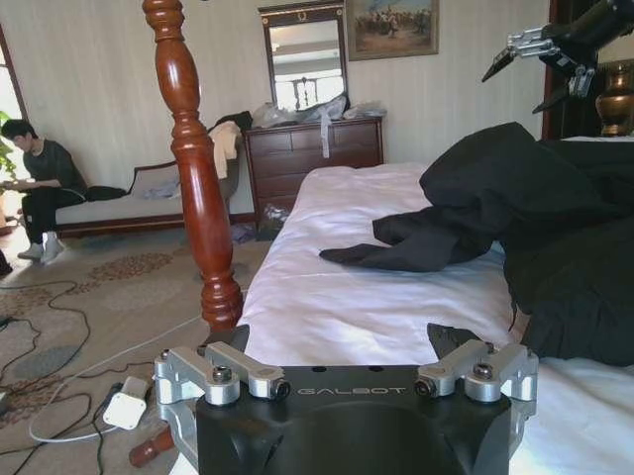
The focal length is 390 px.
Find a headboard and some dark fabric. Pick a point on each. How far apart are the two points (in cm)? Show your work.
Headboard: at (203, 205), depth ≈ 83.2 cm
Dark fabric: at (41, 203), depth ≈ 316.4 cm
Offset in the image plane ≈ 204.6 cm
Depth offset = 316.4 - 83.2 = 233.2 cm
Straight-line distance = √(offset in the image plane² + depth offset²) = √(204.6² + 233.2²) = 310.2 cm
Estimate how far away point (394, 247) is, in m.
0.518
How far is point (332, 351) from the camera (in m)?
0.371
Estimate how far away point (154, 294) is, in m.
2.290
